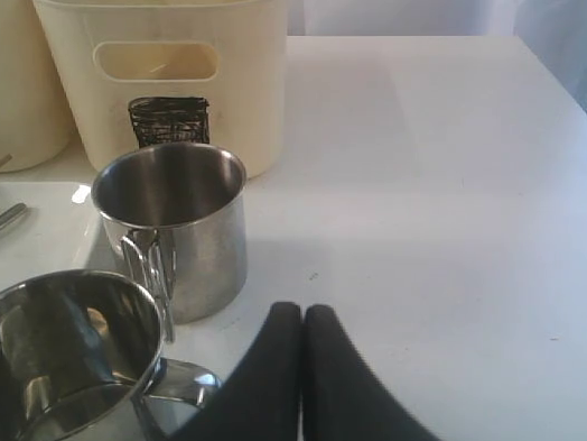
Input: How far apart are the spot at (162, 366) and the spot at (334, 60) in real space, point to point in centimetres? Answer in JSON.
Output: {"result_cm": 54.1}
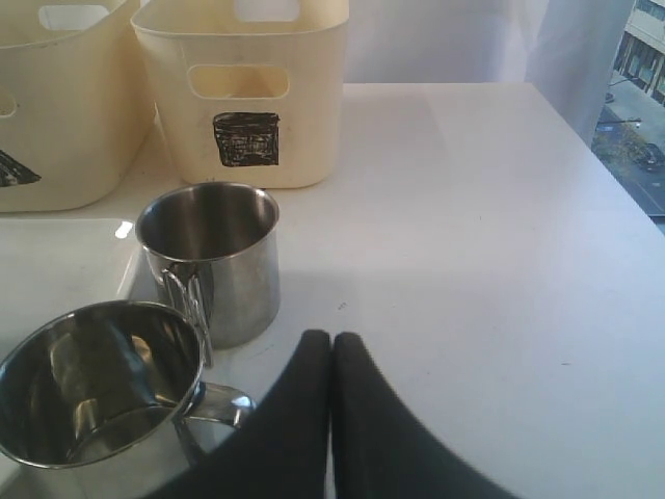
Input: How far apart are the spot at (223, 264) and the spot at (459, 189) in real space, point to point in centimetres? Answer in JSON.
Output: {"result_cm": 27.2}
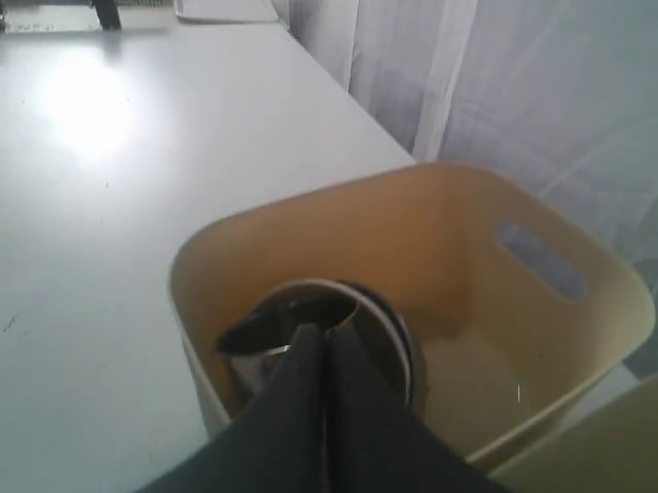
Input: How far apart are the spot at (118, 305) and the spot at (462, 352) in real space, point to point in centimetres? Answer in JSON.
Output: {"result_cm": 28.4}
